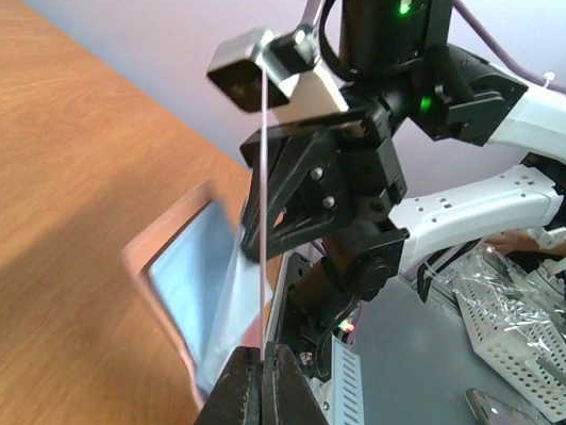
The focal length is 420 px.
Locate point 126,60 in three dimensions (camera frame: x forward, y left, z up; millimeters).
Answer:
(697, 268, 259)

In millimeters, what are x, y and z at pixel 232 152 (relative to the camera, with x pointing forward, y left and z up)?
(745, 91, 106)

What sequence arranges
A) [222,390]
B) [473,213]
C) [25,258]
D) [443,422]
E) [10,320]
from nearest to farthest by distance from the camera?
1. [222,390]
2. [10,320]
3. [25,258]
4. [473,213]
5. [443,422]

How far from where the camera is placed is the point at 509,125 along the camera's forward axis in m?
0.343

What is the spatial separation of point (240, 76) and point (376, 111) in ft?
0.263

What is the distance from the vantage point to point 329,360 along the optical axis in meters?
0.455

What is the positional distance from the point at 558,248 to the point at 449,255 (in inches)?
27.56

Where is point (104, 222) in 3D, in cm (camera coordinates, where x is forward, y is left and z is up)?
(40.2, 17.7, -0.9)

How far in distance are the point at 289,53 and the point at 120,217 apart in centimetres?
27.6

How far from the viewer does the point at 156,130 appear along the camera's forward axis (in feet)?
2.028

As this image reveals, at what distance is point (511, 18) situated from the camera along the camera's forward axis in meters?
0.632

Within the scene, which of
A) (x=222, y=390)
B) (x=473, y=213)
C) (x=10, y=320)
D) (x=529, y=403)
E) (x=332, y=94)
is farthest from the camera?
(x=529, y=403)

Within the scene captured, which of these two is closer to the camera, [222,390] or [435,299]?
[222,390]

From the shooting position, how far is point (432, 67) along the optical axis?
0.306 m

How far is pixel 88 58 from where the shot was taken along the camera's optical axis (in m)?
0.655

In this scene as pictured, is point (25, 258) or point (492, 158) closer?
point (25, 258)

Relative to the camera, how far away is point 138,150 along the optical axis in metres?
0.543

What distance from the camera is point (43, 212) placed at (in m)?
0.360

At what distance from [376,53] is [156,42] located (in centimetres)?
51.7

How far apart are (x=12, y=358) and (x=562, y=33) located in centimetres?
78.4

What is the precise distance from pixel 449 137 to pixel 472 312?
1.856ft

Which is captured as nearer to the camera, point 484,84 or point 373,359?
point 484,84

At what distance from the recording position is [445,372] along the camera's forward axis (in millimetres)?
624
